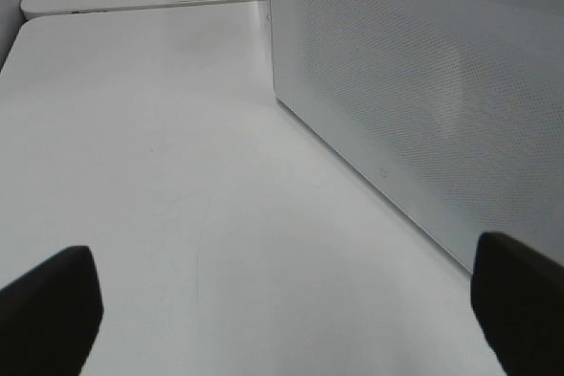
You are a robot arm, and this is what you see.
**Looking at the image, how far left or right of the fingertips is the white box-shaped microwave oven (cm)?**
11.0 centimetres right.

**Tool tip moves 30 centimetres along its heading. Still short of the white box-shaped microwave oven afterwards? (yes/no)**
No.

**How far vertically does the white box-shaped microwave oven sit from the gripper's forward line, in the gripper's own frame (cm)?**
2.1 centimetres up.

